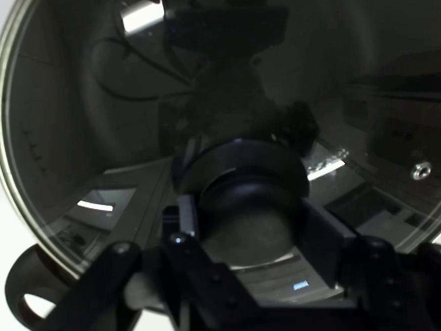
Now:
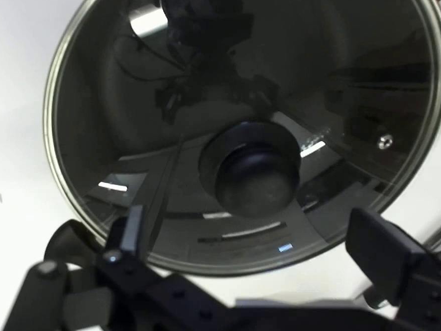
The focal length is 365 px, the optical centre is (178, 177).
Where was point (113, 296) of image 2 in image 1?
on the gripper
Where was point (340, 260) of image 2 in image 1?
hidden
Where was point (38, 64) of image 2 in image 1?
out of view
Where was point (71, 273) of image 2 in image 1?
on the gripper
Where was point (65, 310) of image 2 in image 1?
on the gripper
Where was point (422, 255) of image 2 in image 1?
on the gripper
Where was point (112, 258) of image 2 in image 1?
on the gripper
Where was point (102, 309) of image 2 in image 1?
on the gripper
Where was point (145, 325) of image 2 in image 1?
on the gripper
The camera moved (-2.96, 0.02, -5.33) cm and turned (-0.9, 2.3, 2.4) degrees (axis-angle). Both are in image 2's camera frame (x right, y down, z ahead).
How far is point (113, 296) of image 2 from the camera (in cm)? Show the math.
Match in image 1: it moves with the camera, so can't triangulate
Estimated depth ≈ 11.1 cm
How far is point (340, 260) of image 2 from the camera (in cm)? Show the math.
Match in image 1: hidden, so can't triangulate
Estimated depth ≈ 47.4 cm
